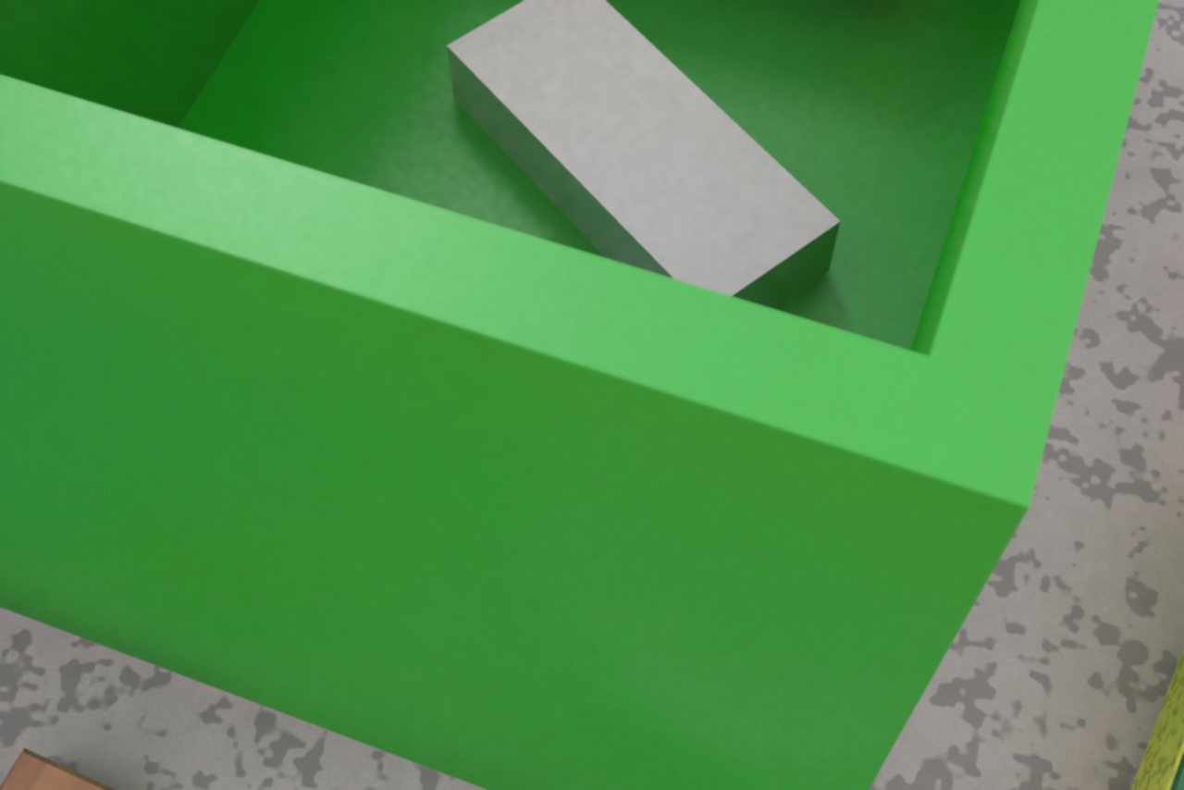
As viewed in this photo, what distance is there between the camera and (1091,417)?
0.324 m

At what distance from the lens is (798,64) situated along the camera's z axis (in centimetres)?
36.8

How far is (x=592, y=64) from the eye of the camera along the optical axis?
0.344 m

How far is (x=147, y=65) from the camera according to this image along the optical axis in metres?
0.338

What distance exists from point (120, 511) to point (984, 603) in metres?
0.170

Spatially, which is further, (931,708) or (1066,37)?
(931,708)

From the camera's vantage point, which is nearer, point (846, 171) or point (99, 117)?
point (99, 117)

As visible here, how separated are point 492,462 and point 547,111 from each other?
0.632 ft

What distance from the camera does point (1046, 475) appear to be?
0.317m

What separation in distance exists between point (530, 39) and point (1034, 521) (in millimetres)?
154

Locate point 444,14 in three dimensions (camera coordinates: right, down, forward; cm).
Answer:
(-3.6, -9.4, 37.7)

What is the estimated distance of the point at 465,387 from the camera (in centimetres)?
14.6

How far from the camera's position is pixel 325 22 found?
376 millimetres

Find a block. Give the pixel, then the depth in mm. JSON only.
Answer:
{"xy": [639, 152], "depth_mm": 332}

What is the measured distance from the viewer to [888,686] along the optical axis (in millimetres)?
171

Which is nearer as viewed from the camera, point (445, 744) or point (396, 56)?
point (445, 744)

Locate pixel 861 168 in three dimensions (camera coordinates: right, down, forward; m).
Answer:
(0.062, -0.052, 0.352)

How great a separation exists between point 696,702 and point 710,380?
0.079 meters
